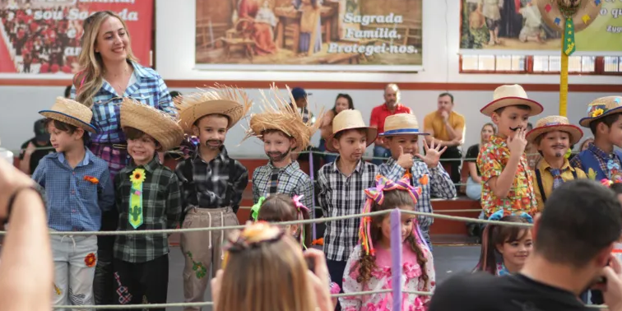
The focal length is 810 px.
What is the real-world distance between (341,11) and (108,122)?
5.74 meters

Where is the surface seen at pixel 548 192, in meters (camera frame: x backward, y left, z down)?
(-4.57, -1.33, 0.21)

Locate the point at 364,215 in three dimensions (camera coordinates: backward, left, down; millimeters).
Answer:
(-3473, -230, 258)

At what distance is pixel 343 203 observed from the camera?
14.8 feet

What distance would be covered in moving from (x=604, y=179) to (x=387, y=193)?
1472 mm

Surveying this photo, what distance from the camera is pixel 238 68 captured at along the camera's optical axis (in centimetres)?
966

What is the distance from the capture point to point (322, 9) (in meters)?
9.66

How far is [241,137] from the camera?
9.45 m

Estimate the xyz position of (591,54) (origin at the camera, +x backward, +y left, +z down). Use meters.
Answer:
(-9.67, -3.31, -1.19)

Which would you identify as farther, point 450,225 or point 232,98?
point 450,225

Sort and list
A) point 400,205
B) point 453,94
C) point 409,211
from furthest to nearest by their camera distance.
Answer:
point 453,94, point 400,205, point 409,211

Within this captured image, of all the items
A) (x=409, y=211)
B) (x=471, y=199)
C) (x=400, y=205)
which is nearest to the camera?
(x=409, y=211)

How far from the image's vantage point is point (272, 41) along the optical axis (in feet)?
31.8

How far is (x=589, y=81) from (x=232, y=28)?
438 centimetres

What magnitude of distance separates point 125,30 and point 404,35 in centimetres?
585

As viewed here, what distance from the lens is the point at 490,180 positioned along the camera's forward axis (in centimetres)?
448

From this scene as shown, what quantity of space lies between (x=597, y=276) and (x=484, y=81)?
328 inches

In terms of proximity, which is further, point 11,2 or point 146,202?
point 11,2

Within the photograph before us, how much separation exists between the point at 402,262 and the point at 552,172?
4.37 feet

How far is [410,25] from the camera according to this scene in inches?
386

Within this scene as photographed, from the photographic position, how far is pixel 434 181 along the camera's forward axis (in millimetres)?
4747

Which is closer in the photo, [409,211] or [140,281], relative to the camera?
[409,211]

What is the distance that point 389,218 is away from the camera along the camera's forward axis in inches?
146
